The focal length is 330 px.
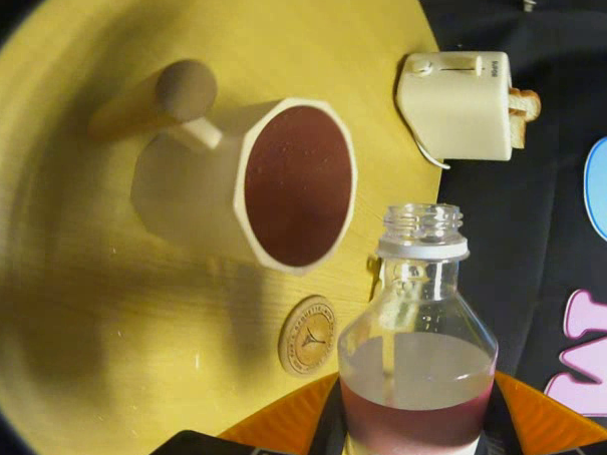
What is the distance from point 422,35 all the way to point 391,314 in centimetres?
72.2

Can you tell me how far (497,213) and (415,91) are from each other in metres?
0.381

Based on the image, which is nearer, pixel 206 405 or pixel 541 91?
pixel 206 405

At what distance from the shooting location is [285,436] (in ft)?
0.292

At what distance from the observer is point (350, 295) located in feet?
1.272

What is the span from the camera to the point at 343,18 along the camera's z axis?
0.343 metres

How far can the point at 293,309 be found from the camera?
0.311m

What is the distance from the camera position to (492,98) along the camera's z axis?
35.3 centimetres

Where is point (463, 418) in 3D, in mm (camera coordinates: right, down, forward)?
(49, 78, 87)

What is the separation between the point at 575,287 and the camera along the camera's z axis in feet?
1.556

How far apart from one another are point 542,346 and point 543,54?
35.80 inches

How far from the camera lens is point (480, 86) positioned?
359mm

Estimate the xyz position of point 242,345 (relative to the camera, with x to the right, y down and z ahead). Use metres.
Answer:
(-0.058, 0.109, 0.259)

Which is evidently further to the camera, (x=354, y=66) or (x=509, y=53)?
(x=509, y=53)

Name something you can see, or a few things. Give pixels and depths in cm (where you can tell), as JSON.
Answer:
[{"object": "cup", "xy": [274, 185]}, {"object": "bottle", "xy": [417, 370], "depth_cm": 9.1}]

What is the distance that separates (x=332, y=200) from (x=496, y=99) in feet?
1.102

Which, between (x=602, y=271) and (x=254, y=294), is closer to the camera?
(x=254, y=294)

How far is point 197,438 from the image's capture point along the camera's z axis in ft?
0.259
